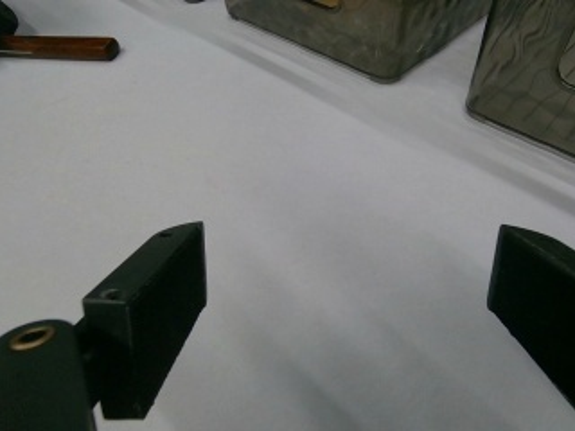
Of point 369,412 and point 88,58, which sits deeper in the scene? Answer: point 88,58
Need the farther of point 491,363 and point 137,85 from the camera. Answer: point 137,85
Quick one: depth of point 72,178, in centimetres? Say it as you would aloud. Answer: nineteen centimetres
